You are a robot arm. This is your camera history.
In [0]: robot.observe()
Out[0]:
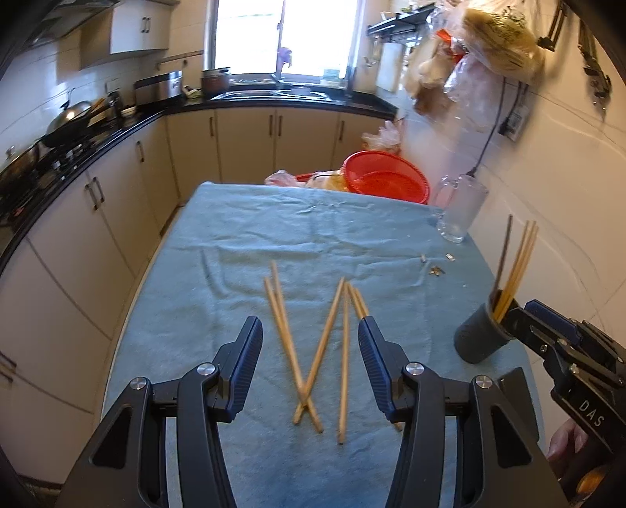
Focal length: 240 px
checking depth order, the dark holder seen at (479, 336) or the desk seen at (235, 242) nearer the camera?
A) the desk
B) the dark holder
B)
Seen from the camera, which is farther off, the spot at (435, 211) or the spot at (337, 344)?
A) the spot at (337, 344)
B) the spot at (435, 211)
B)
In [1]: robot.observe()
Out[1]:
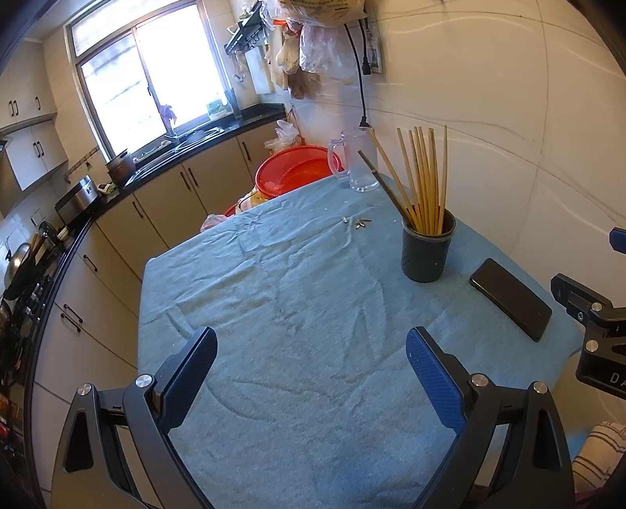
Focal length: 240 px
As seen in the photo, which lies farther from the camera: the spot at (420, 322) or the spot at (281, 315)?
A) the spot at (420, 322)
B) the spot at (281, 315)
B)
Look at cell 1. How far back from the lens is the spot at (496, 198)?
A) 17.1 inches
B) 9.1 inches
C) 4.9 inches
A)
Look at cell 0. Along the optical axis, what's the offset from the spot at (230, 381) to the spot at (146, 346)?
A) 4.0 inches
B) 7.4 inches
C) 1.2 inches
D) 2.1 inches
B)
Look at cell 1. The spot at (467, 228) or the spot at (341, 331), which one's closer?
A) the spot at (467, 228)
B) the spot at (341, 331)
B)
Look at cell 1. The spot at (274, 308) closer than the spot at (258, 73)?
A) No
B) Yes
B)
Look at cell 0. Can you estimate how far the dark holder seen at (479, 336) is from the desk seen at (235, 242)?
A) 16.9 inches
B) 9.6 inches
A)
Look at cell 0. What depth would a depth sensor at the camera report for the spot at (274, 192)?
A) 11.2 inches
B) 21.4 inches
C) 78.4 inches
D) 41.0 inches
B)
